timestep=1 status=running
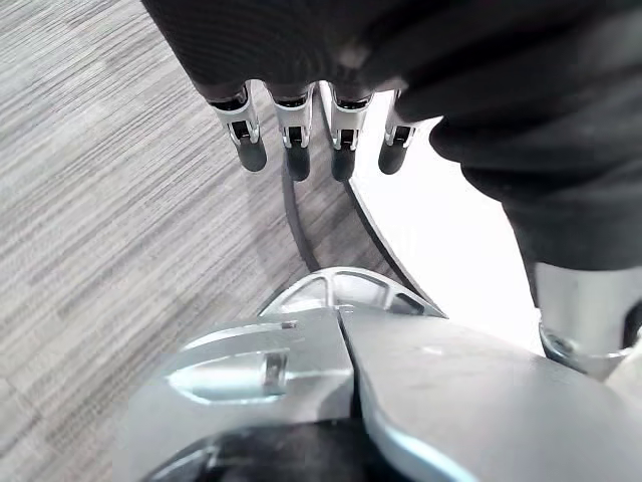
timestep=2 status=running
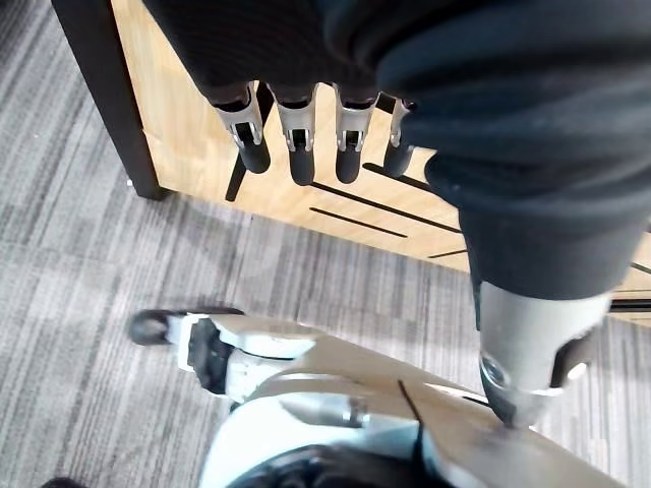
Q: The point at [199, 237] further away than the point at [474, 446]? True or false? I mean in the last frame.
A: true
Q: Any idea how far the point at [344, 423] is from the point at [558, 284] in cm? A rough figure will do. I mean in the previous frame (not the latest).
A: around 5 centimeters
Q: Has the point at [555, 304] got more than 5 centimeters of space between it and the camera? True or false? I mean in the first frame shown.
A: true
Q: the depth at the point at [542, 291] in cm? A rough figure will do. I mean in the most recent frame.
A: around 7 centimeters
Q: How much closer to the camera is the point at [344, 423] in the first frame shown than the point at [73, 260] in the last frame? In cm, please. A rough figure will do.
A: 49 centimeters
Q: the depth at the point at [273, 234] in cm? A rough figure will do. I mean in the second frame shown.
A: around 69 centimeters
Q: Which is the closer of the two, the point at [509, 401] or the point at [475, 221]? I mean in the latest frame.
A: the point at [475, 221]
